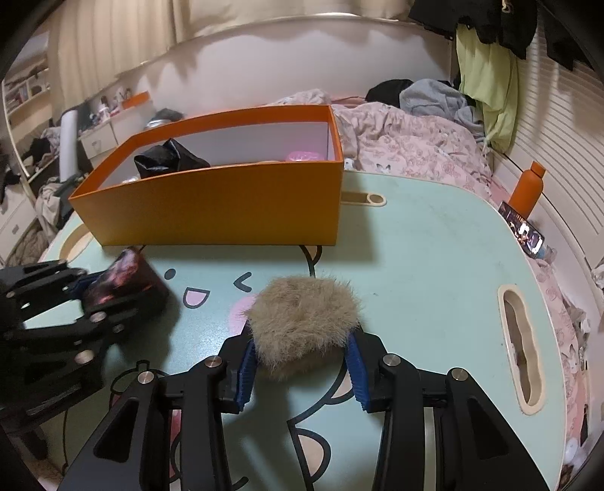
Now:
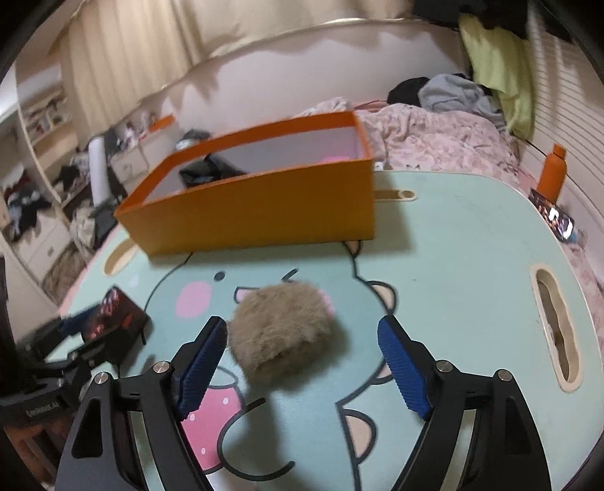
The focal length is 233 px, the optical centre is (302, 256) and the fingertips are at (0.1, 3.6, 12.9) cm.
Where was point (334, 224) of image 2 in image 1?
[296, 226]
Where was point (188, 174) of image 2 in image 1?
[145, 160]
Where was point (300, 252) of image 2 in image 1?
[255, 253]
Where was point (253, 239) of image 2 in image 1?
[206, 236]
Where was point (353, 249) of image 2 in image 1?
[312, 255]
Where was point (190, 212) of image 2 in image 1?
[145, 202]
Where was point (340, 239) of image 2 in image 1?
[299, 243]
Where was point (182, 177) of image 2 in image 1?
[138, 163]
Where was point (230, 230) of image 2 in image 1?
[182, 225]
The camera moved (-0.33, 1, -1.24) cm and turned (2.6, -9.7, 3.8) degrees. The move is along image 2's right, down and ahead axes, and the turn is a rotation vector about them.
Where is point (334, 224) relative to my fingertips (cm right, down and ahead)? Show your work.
Same point in image 1: (296, 226)
Lens distortion: small
With the camera's turn undone = (296, 226) rotated by (-2.6, 9.7, -3.8) degrees = (334, 236)
Shift in y = 236 - 224 = 12 px
Pixels from centre = 236 - 256 = -20 px
Depth = (focal length * move down - pixels from centre * move ahead) / shift = (233 * 1 - (-20) * (-1.24)) / 12 = (233 - 24.8) / 12 = 208.2 / 12 = 17.3 cm
Right of the camera = (x - centre x) * depth / focal length = (334 - 302) * 17.3 / 233 = 2.4 cm
Down from the camera = (y - centre y) * depth / focal length = (224 - 256) * 17.3 / 233 = -2.4 cm
From the fingertips = (right, down, depth) - fingertips = (2.4, -2.4, 17.3) - (0.1, 3.6, 12.9) = (2.3, -6.0, 4.4) cm
If I closed now, would that point be between the fingertips? no
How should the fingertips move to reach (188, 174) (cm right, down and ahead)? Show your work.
Same point in image 1: (145, 160)
Lens distortion: too large to triangulate
Depth ≈ 16.1 cm
Right of the camera ≈ -9.0 cm
Down from the camera ≈ -6.5 cm
From the fingertips = (right, down, depth) - fingertips = (-9.0, -6.5, 16.1) - (0.1, 3.6, 12.9) = (-9.1, -10.1, 3.2) cm
If I closed now, would that point be between the fingertips? no
